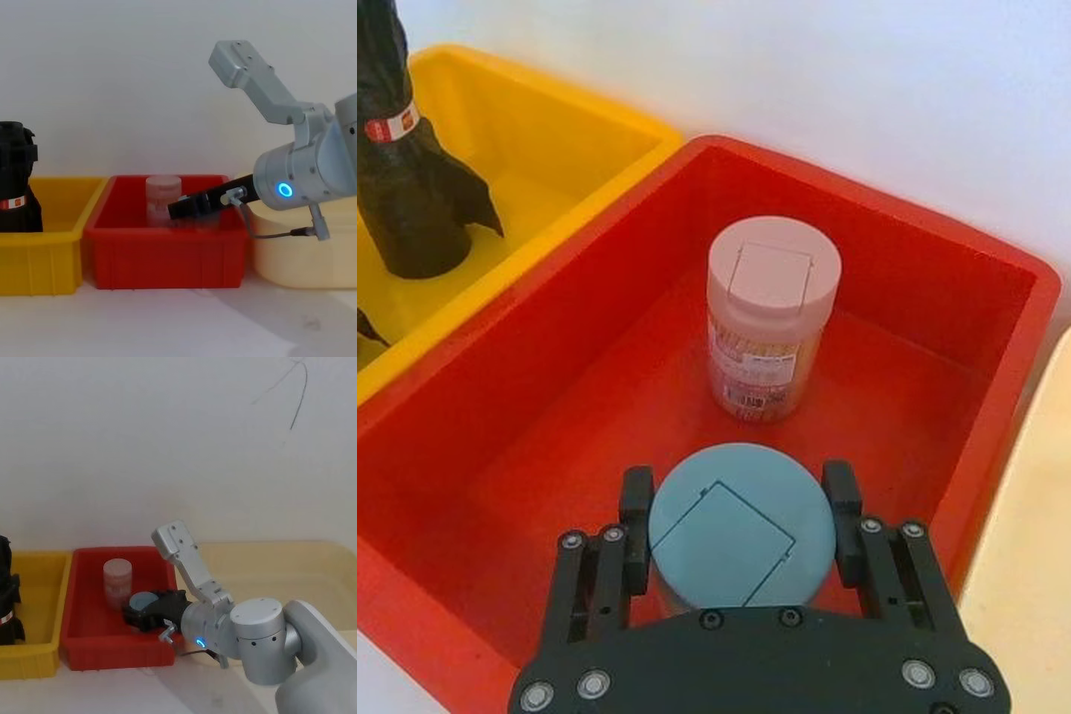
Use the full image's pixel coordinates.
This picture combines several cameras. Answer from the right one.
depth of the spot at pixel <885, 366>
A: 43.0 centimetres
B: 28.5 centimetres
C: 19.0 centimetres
B
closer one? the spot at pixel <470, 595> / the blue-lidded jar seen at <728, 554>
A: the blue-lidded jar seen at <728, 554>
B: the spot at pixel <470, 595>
A
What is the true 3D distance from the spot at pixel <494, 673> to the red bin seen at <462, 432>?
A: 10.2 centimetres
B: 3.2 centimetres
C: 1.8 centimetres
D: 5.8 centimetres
A
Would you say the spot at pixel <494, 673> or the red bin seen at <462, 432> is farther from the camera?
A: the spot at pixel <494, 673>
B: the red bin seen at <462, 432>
B
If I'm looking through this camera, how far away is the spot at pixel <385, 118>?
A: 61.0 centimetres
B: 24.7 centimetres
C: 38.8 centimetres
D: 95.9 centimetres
B
